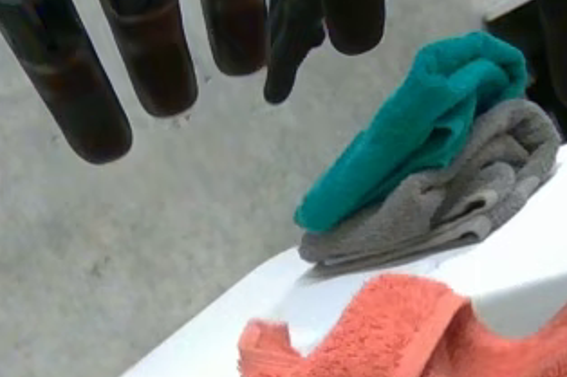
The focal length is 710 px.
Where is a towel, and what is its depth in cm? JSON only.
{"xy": [466, 73], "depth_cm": 53.1}
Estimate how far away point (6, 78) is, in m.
0.722
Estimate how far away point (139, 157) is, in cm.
83.0
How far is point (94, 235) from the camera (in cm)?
76.4
